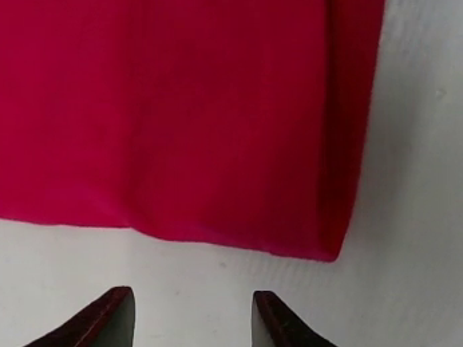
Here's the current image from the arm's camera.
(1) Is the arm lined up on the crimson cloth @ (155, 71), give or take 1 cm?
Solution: no
